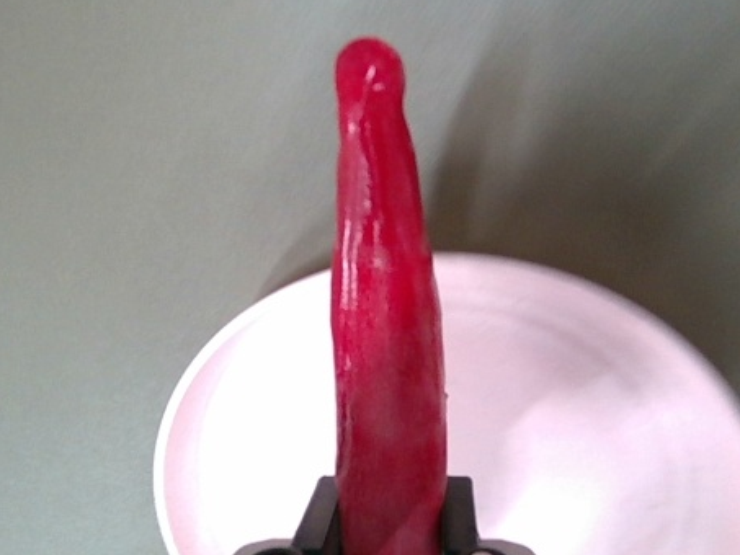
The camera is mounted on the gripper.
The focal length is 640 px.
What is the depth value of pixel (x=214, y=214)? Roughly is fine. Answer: Somewhere near 0.21 meters.
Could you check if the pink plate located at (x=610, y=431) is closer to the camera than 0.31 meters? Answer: yep
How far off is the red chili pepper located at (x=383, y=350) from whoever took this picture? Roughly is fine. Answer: That's 0.13 meters.
